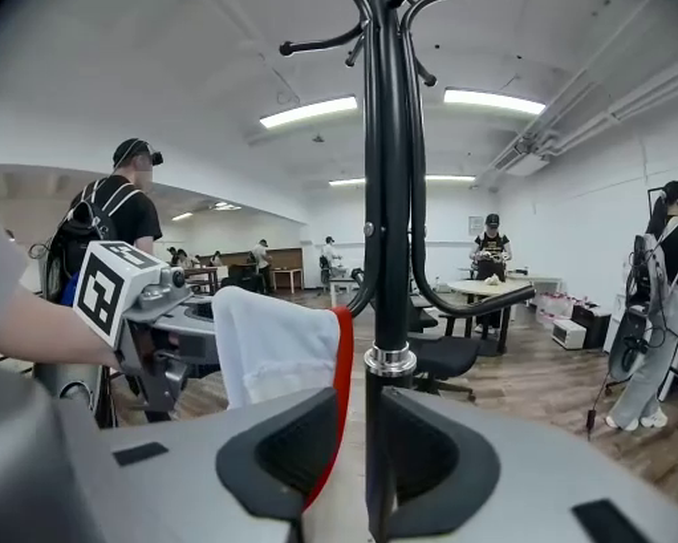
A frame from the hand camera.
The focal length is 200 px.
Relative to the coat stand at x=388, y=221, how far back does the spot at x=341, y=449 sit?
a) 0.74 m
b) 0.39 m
a
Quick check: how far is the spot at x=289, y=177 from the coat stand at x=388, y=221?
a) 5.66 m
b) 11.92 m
a
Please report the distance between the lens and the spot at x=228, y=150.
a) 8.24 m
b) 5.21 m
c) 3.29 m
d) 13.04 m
c
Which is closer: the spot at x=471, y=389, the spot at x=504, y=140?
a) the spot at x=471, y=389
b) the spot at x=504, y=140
a
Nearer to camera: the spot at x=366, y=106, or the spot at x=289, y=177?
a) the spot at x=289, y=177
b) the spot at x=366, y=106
b
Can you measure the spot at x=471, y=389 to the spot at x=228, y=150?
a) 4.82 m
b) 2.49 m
a
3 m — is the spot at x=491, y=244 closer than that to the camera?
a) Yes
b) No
a
